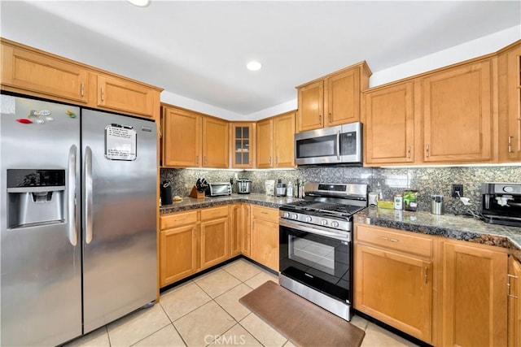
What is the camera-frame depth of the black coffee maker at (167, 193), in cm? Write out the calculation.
Edges: (165, 180), (167, 205)
Physical span parallel to the image plane: about 30.4 cm
Span in pixels = sqrt((167 - 165)^2 + (205 - 180)^2) = 25 px
Focal length: about 190 px
Distance from the camera = focal length * physical span / span in pixels = 190 * 30.4 / 25 = 231.0 cm
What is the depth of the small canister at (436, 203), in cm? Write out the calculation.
Edges: (436, 194), (436, 215)
Physical span parallel to the image plane: about 19.0 cm
Span in pixels = 215 - 194 = 21 px
Distance from the camera = focal length * physical span / span in pixels = 190 * 19.0 / 21 = 171.9 cm
